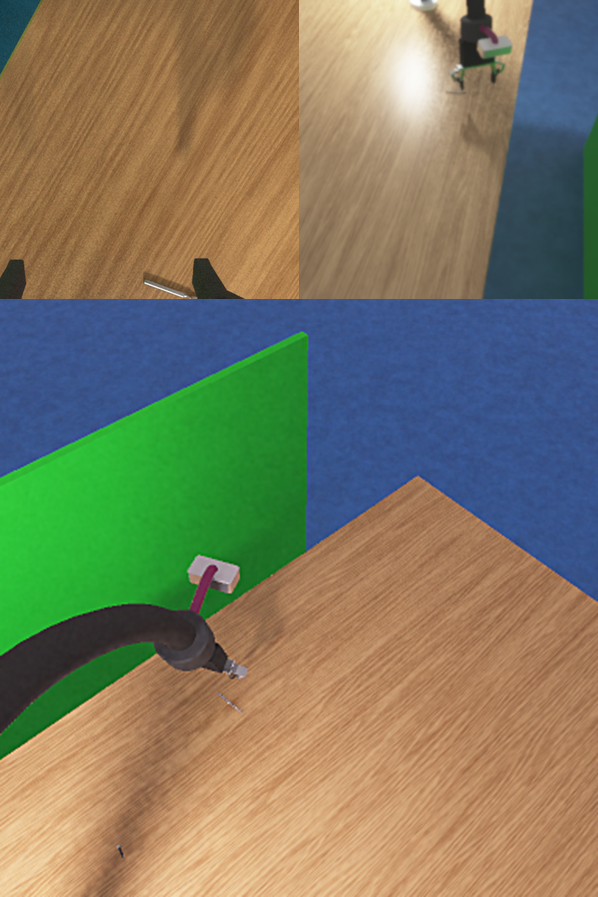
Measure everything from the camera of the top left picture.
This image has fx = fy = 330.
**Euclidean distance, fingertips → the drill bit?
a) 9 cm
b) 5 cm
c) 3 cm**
b

